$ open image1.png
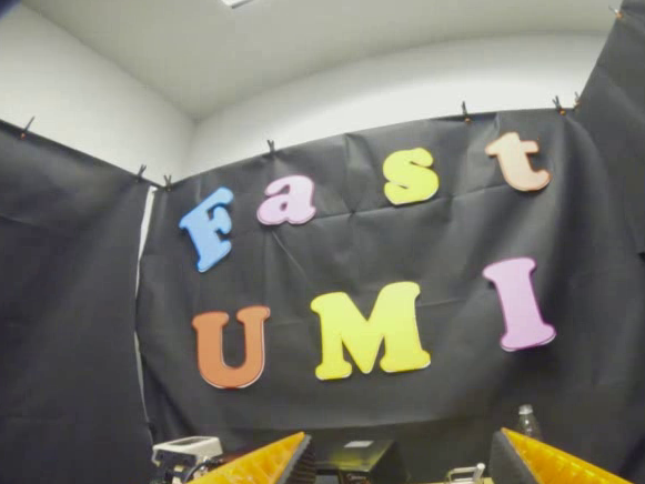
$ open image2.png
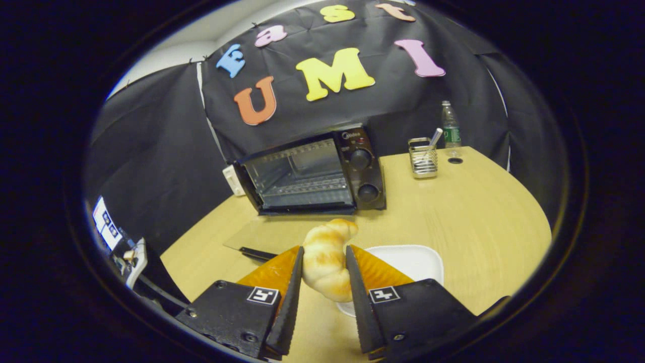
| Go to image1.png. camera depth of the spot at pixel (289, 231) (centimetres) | 134.4 |
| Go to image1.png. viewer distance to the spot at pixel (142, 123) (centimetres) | 233.5 |
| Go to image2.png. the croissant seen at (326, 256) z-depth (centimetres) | 11.6 |
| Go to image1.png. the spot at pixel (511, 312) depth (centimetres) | 89.4 |
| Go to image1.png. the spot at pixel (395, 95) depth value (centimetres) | 206.2 |
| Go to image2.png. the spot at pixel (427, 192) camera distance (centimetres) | 33.2 |
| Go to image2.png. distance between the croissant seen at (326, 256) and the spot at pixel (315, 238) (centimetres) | 2.6 |
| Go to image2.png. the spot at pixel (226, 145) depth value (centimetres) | 98.3 |
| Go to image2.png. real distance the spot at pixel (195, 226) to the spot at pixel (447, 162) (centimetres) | 106.9 |
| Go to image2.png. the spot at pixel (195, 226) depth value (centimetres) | 55.3 |
